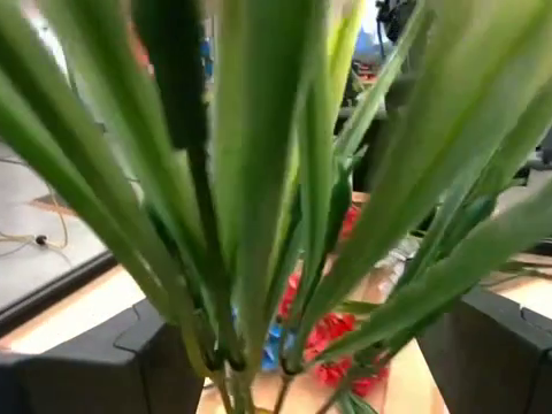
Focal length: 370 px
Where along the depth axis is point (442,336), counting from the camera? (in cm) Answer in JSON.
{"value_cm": 8.5}
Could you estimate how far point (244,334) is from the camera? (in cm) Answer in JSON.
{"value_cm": 7.3}
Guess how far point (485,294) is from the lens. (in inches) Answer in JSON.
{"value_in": 3.1}
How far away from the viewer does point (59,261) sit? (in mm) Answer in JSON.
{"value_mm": 2277}
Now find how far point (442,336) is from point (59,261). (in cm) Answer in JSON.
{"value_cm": 259.9}
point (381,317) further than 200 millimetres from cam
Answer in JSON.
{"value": false}
